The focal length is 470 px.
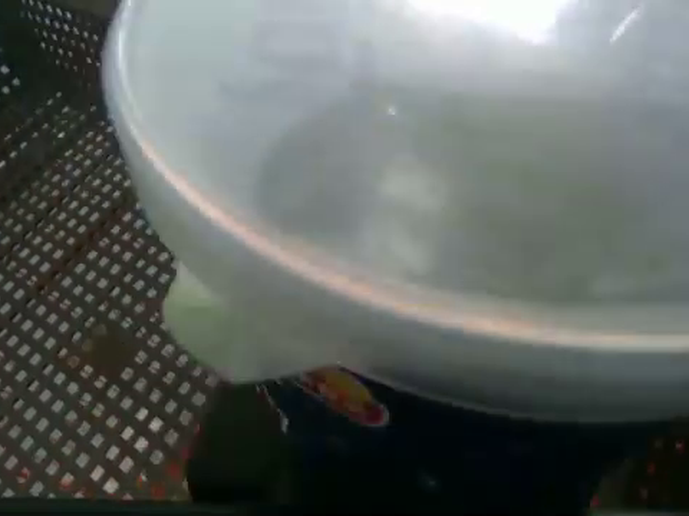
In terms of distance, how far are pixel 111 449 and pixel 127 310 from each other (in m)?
0.075

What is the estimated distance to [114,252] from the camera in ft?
0.918

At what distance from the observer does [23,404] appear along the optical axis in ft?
0.777

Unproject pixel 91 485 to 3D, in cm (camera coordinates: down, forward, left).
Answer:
(10.8, 21.7, 12.0)

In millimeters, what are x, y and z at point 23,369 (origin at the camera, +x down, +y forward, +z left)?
(60, 247, 174)

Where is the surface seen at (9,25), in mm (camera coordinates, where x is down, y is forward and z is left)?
(-168, 329, 241)

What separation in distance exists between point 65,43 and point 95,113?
1.96 inches

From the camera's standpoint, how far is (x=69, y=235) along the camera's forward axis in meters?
0.288

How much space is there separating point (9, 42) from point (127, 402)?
288mm

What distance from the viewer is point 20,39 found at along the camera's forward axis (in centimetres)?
33.5

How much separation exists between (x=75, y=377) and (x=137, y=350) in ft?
0.113

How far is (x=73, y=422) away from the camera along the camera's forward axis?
0.755ft

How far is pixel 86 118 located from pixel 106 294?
15.6 cm

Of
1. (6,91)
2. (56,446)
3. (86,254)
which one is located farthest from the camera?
(6,91)

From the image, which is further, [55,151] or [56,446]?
[55,151]

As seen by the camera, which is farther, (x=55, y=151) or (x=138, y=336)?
(x=55, y=151)

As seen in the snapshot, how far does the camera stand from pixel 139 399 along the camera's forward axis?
0.234m

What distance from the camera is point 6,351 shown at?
25.3 centimetres

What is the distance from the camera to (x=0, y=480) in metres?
0.218

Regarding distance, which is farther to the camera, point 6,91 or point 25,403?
point 6,91

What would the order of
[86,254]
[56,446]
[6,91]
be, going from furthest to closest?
[6,91]
[86,254]
[56,446]

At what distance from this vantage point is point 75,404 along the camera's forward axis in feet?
0.771

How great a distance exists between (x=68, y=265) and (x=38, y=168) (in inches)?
3.60
